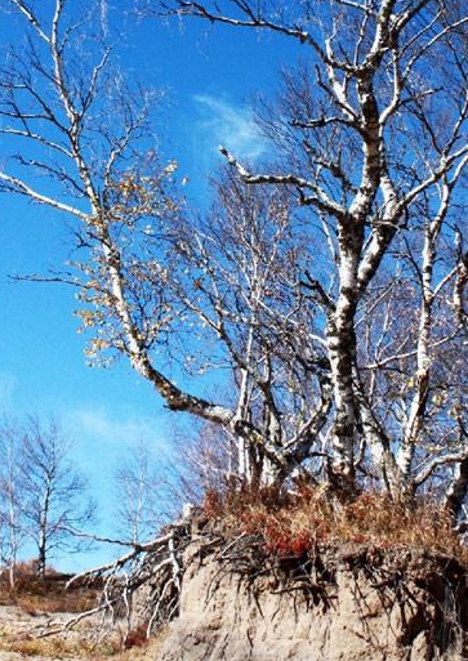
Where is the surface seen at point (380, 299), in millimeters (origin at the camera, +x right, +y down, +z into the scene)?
(2761, -591, 16644)

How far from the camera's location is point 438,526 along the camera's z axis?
8860 millimetres

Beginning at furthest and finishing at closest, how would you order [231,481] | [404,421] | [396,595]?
[404,421], [231,481], [396,595]

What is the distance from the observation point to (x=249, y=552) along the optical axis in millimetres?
9057

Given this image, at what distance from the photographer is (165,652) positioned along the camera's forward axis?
9.44 metres

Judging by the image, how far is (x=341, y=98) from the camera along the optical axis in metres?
10.5

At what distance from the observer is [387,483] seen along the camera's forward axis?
9.92 meters

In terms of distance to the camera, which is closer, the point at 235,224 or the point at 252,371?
the point at 252,371

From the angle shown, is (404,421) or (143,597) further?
(143,597)

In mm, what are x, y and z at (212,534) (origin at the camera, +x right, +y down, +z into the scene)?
(-234, 2145, 9613)

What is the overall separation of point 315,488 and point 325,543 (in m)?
1.06

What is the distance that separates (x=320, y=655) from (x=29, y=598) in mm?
17946

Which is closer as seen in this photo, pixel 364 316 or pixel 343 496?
pixel 343 496

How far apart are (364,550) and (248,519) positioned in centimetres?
134

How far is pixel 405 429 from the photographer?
448 inches

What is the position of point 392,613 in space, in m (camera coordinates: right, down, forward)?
(1.41, 2.51, 8.17)

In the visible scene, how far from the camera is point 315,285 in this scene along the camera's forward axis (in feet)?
34.2

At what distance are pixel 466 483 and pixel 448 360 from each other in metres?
4.27

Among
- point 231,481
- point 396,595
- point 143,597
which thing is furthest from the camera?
point 143,597

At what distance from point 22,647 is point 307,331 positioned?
7.28 meters

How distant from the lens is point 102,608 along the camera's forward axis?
13.3 meters

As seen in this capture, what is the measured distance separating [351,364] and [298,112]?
5699 millimetres

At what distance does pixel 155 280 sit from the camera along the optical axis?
13.2 metres
